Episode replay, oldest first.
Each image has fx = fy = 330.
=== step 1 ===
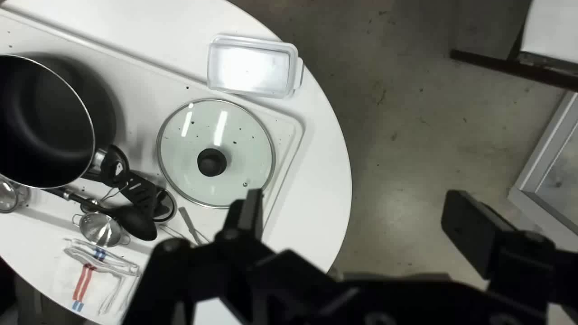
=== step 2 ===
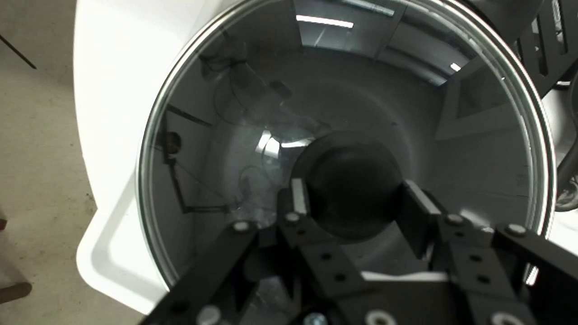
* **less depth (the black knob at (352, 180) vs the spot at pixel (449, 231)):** The spot at pixel (449, 231).
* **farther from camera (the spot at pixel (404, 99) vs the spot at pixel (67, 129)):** The spot at pixel (67, 129).
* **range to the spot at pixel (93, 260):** 0.306 m.
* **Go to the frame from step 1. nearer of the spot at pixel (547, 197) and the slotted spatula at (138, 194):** The slotted spatula at (138, 194).
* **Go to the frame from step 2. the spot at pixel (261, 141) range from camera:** 0.207 m.
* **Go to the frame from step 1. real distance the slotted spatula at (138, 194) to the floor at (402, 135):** 1.083 m.
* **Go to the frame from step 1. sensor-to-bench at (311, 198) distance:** 0.722 m.
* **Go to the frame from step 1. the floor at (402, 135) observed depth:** 1.414 m.
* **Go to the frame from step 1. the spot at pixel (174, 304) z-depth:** 0.083 m.
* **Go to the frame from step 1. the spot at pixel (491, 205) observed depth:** 1.520 m.
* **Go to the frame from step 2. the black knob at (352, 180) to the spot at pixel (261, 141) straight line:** 0.074 m.
